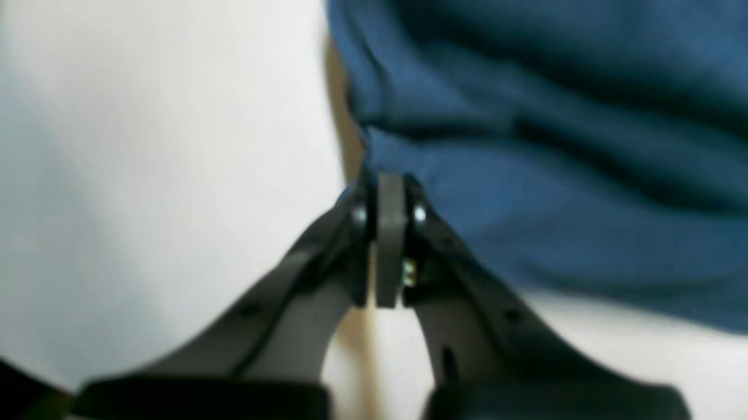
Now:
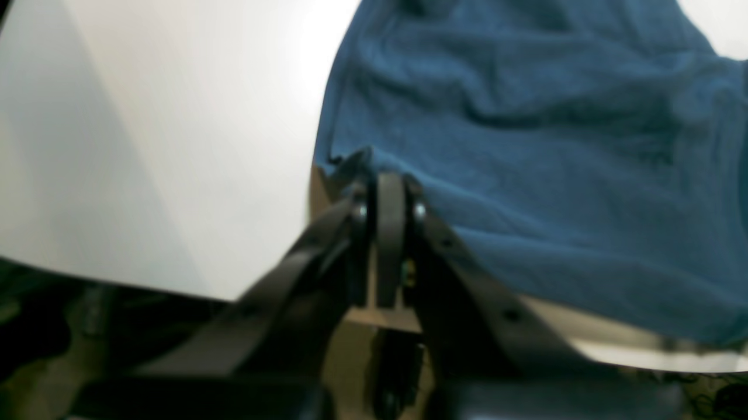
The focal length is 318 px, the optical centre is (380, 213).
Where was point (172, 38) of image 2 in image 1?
[153, 113]
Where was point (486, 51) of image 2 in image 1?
[596, 112]
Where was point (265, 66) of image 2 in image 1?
[270, 144]
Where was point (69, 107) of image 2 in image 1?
[39, 207]
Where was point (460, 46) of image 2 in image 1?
[553, 107]
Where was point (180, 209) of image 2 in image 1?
[169, 331]
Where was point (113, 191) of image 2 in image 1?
[92, 308]
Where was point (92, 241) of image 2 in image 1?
[73, 366]
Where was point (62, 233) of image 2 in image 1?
[41, 356]
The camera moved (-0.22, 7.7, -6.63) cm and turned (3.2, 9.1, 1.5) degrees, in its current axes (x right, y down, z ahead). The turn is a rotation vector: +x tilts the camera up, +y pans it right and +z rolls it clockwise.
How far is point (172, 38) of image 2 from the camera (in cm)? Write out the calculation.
In image 1: (153, 113)
Lens distortion: small
With the camera's turn undone = (153, 113) rotated by (-3.2, -9.1, -1.5) degrees = (68, 127)
Disparity in x = 68 - 172 = -104 px
Pixels from centre = 68 - 380 = -312 px
Depth = (focal length * move right - pixels from centre * move ahead) / disparity = (318 * (-0.22) - (-312) * (-6.63)) / (-104) = (-69.96 - 2068.56) / (-104) = -2138.52 / (-104) = 20.6 cm
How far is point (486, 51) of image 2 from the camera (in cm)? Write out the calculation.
In image 1: (596, 112)
Lens distortion: small
With the camera's turn undone = (596, 112) rotated by (-3.2, -9.1, -1.5) degrees = (524, 135)
Disparity in y = 135 - 51 = 84 px
Pixels from centre = 135 - 213 = -78 px
Depth = (focal length * move down - pixels from centre * move ahead) / disparity = (318 * 7.7 - (-78) * (-6.63)) / 84 = (2448.6 - 517.14) / 84 = 1931.46 / 84 = 23.0 cm
